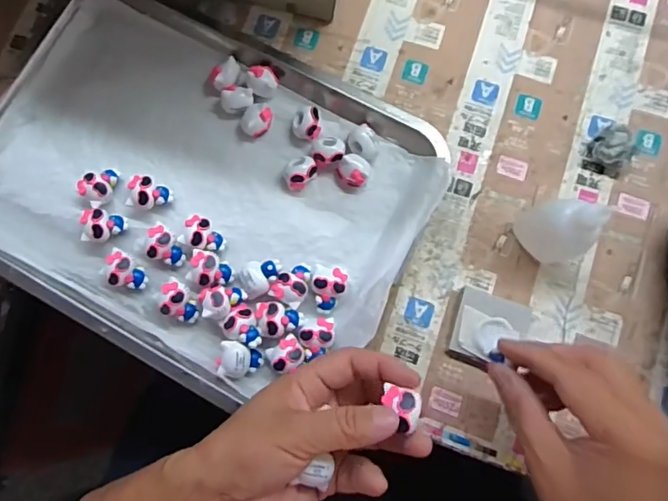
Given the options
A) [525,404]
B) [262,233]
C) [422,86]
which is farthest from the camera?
[422,86]

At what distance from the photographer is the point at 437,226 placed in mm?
409

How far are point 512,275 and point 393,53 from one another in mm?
205

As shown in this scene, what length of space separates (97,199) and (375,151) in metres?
0.221

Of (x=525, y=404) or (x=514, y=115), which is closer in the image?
(x=525, y=404)

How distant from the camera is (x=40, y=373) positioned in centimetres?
60.5

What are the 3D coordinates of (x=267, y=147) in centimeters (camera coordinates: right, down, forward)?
(-5.5, -8.3, 39.7)

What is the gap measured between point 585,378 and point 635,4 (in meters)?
0.341

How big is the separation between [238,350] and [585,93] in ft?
1.148

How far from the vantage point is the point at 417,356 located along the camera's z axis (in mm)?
387

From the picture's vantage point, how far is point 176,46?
0.399 metres

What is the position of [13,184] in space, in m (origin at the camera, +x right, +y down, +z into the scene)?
(-0.258, -0.053, 0.370)

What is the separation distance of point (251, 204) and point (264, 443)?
188 millimetres

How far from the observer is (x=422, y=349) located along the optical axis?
0.388 metres

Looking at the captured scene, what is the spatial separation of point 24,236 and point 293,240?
0.213 meters

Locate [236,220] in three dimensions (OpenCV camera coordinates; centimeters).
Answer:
(-7.7, -2.4, 38.7)

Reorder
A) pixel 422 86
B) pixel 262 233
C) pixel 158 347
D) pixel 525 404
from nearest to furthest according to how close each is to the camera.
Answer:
pixel 525 404 < pixel 158 347 < pixel 262 233 < pixel 422 86

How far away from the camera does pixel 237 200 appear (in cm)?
39.1

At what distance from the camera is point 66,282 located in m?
0.355

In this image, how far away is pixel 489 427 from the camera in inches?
15.21

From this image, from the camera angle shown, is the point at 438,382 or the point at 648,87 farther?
the point at 648,87

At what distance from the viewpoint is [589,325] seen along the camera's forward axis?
0.409 m

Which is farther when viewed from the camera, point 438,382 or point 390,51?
point 390,51
